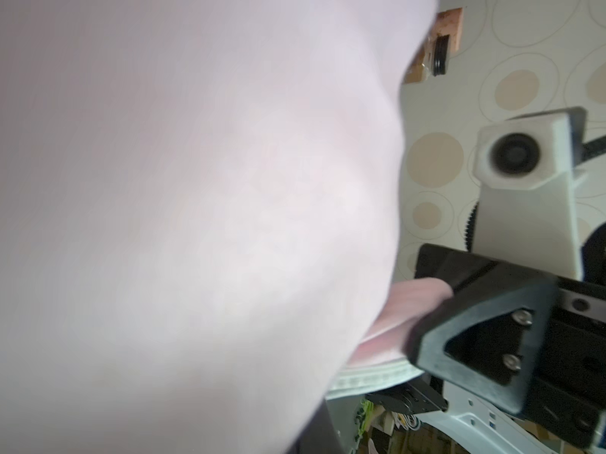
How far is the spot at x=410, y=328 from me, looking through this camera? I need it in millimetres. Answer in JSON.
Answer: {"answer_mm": 115}
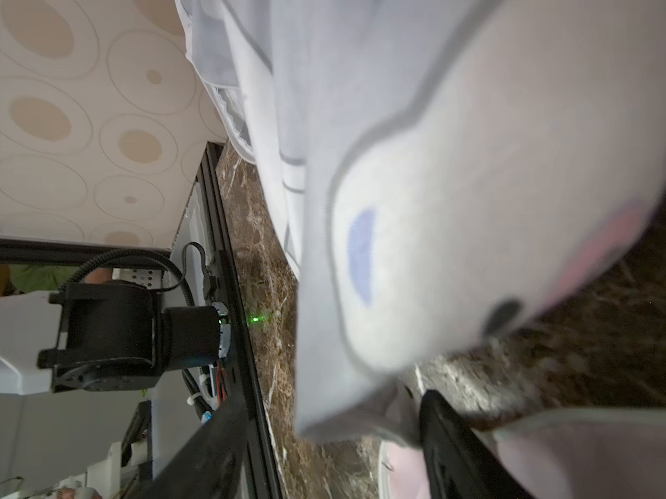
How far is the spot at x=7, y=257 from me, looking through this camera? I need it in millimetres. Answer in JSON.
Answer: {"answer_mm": 462}
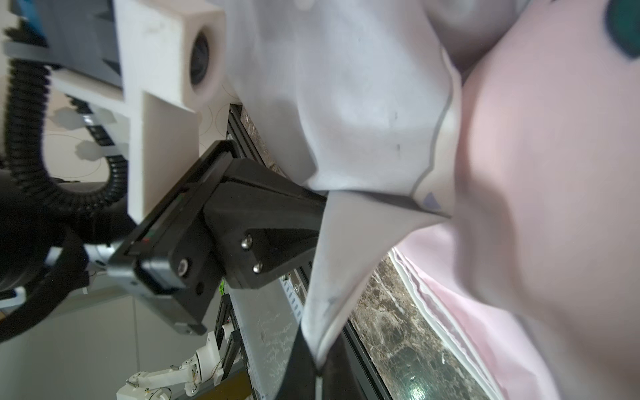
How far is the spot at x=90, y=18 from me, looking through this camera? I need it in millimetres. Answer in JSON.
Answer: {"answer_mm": 69}
